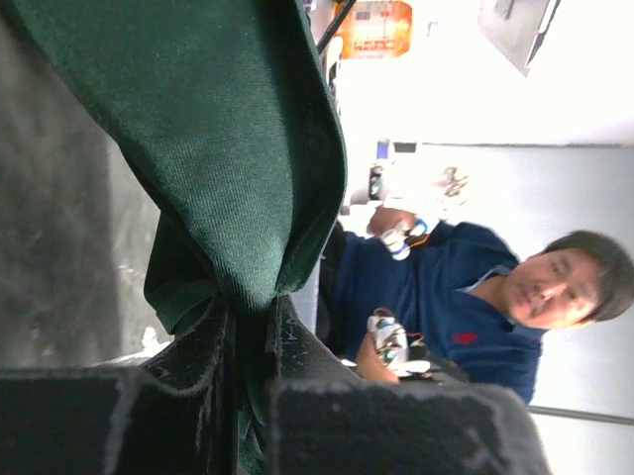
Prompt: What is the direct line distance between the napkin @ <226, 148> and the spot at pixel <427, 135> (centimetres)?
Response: about 248.4 cm

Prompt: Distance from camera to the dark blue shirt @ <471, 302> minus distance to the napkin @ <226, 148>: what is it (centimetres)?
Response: about 100.2 cm

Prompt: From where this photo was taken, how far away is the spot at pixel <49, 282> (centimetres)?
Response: about 12.2 cm

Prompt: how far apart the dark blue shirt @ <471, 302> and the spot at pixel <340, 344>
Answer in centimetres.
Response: about 35.7 cm

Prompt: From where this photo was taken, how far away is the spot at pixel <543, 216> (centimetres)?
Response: about 246.8 cm

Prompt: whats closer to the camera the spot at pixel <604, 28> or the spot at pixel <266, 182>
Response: the spot at pixel <266, 182>

